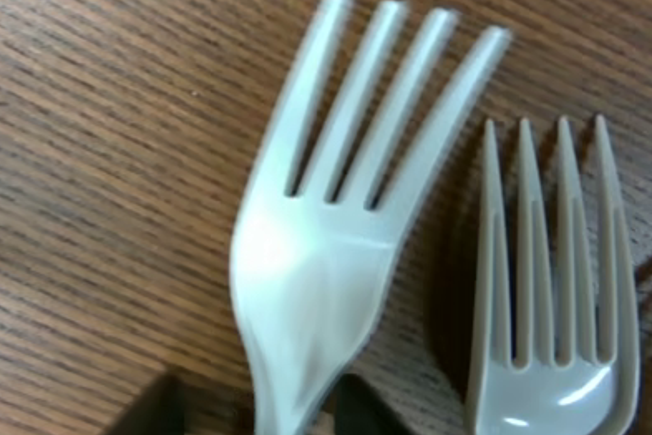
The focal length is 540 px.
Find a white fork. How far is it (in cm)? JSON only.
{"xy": [317, 241], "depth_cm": 8.4}
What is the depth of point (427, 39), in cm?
8.3
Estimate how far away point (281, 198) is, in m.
0.083
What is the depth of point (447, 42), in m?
0.083
